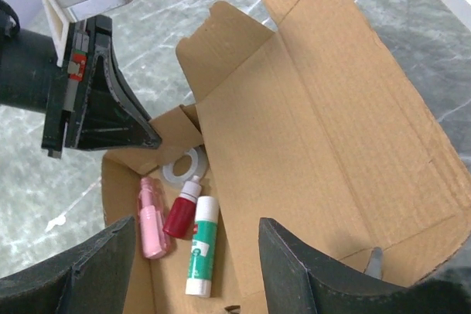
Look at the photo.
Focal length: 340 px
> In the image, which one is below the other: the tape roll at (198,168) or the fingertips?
The fingertips
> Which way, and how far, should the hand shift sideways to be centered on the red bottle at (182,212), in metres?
Left: 0.019 m
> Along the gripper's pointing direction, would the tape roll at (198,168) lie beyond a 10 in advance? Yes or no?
No
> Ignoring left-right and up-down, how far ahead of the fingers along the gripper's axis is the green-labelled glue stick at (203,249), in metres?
Roughly 0.053 m
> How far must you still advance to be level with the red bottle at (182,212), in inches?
Roughly 3.5 in
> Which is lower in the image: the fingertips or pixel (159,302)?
Pixel (159,302)
